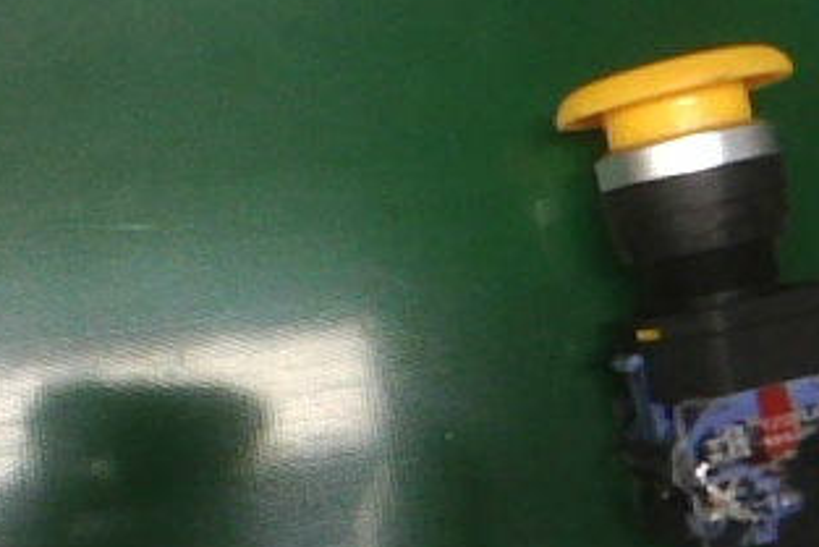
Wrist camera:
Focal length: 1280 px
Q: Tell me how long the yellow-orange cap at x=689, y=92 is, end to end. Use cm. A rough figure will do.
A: 4 centimetres
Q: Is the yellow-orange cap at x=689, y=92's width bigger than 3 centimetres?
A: no
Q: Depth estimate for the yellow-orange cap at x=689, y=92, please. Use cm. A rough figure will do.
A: 21 centimetres
